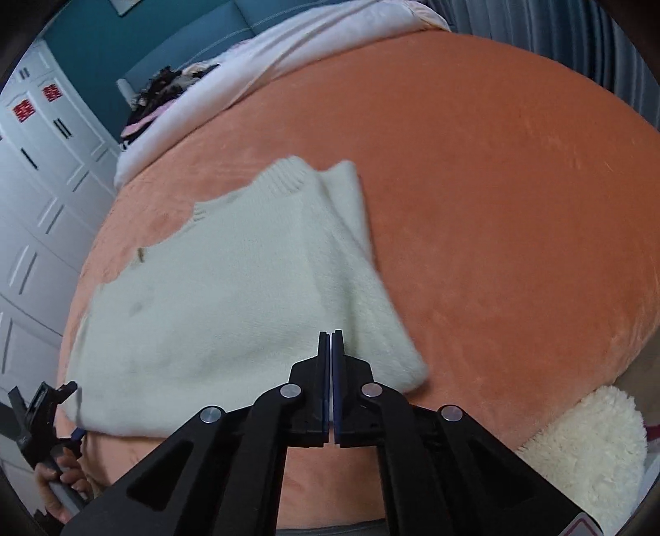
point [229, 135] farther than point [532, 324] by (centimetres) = 36.9
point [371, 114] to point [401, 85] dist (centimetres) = 14.0
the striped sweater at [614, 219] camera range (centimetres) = not in this picture
